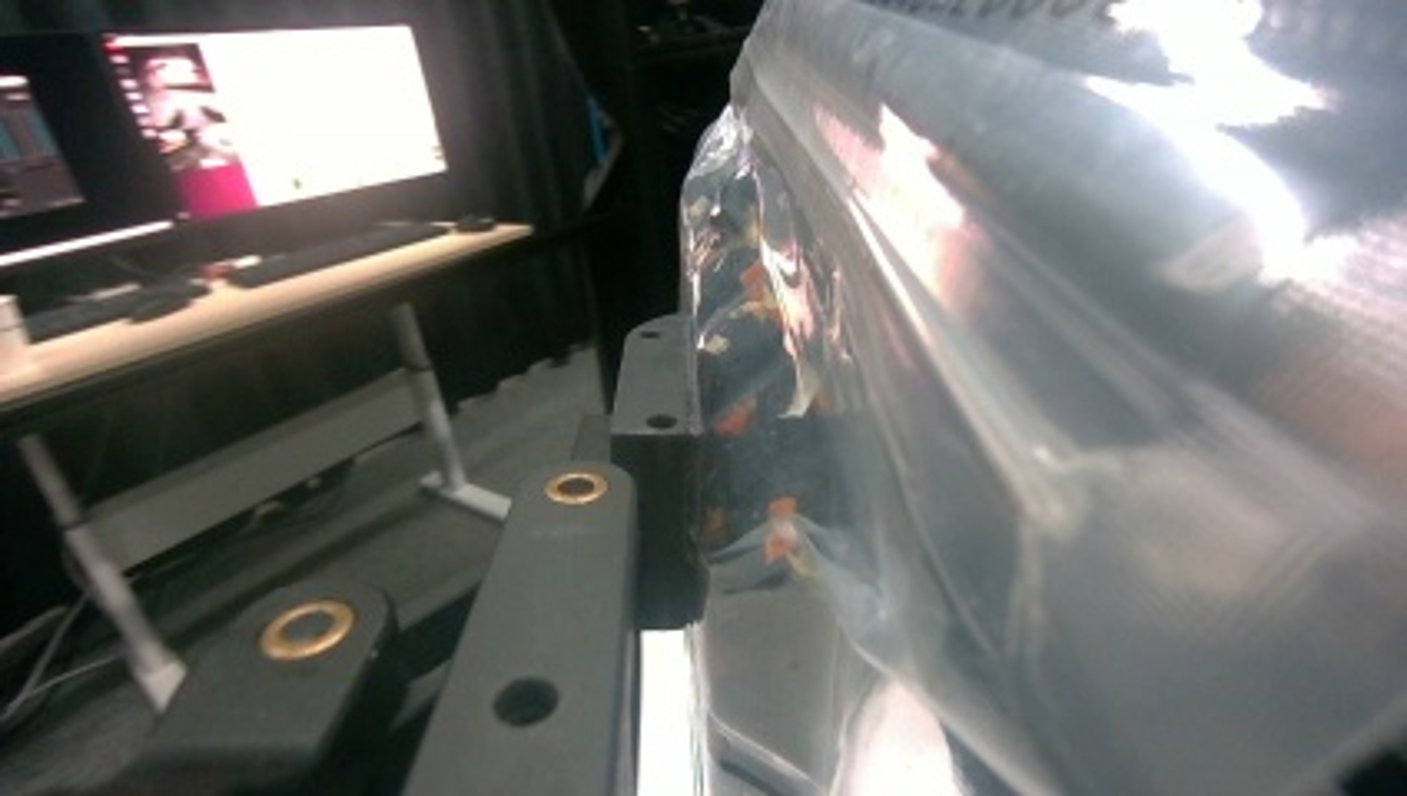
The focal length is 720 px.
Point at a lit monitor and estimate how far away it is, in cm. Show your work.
Pixel: (267, 114)
Opposite edges: (143, 130), (424, 77)
Size in the image = √((424 - 143)² + (130 - 77)²) = 286 px
Physical size ≈ 58.7 cm
Depth = focal length · physical size / size in the image = 720 · 58.7 / 286 = 147.8 cm
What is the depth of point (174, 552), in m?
1.828
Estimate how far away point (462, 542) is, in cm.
179.6
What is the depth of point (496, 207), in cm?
246.0
